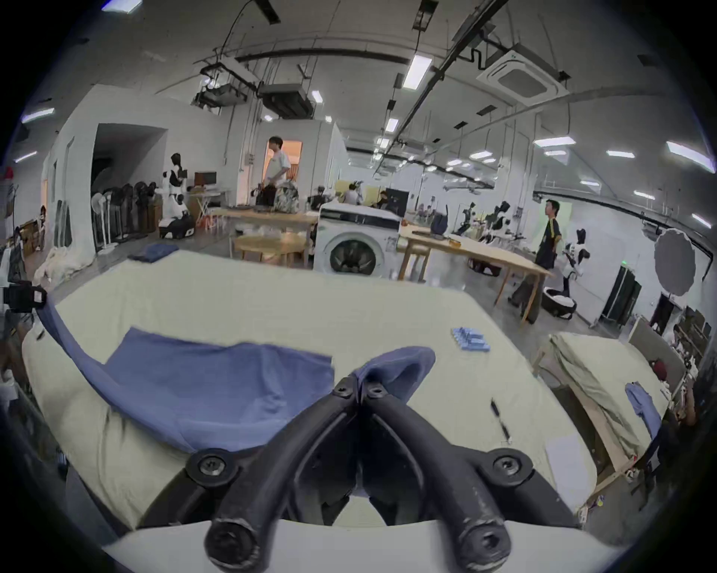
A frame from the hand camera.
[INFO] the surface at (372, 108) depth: 6.51 m
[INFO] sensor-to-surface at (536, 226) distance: 3.86 m
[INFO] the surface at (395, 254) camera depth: 1.60 m
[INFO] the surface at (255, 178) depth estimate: 5.60 m
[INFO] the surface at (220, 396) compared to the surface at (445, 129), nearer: the surface at (220, 396)
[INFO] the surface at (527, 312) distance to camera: 1.92 m
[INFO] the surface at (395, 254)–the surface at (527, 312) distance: 1.76 m
